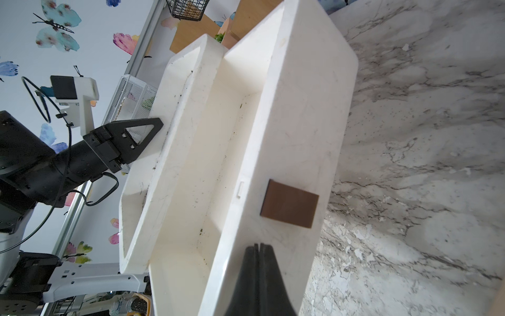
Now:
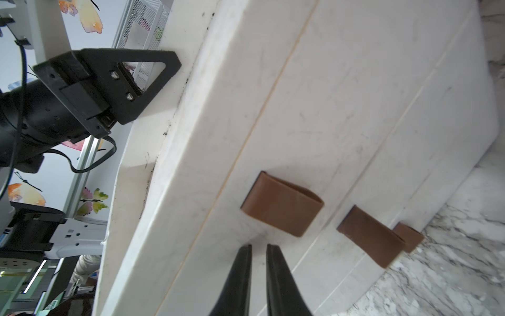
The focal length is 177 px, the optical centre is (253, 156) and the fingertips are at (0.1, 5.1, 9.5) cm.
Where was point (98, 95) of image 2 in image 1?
[115, 148]
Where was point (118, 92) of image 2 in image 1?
[125, 145]
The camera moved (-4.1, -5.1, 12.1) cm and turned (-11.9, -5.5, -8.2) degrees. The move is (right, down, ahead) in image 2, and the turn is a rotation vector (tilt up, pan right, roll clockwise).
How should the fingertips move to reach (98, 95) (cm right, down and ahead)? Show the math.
Match in image 1: (115, 148)
Lens distortion: small
Without the rotation = (115, 148) rotated by (11.9, 5.5, 8.2) degrees = (141, 94)
Disparity in x = 141 − 98 = 43 px
Pixels from centre = 141 − 253 = -112 px
Depth = (focal length × move right − pixels from centre × move ahead) ÷ disparity = (177 × (-4.1) − (-112) × 12.1) ÷ 43 = (-725.7 − (-1355.2)) ÷ 43 = 629.5 ÷ 43 = 14.6 cm
Right of the camera ≈ -12.8 cm
Down from the camera ≈ -4.8 cm
From the fingertips = (right, down, depth) − fingertips = (-12.8, -4.8, 14.6) − (0.1, 5.1, 9.5) = (-12.9, -9.9, 5.1) cm
Would closing now pinch that exact spot? no
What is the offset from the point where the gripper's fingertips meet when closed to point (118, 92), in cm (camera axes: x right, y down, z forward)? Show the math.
Match in image 1: (125, 145)
Lens distortion: small
Without the rotation = (125, 145) rotated by (11.9, 5.5, 8.2) degrees = (150, 92)
Disparity in x = 150 − 118 = 32 px
Pixels from centre = 150 − 253 = -103 px
Depth = (focal length × move right − pixels from centre × move ahead) ÷ disparity = (177 × (-4.1) − (-103) × 12.1) ÷ 32 = (-725.7 − (-1246.3)) ÷ 32 = 520.6 ÷ 32 = 16.3 cm
Right of the camera ≈ -12.5 cm
Down from the camera ≈ -5.6 cm
From the fingertips = (right, down, depth) − fingertips = (-12.5, -5.6, 16.3) − (0.1, 5.1, 9.5) = (-12.6, -10.7, 6.8) cm
Would closing now pinch that exact spot? no
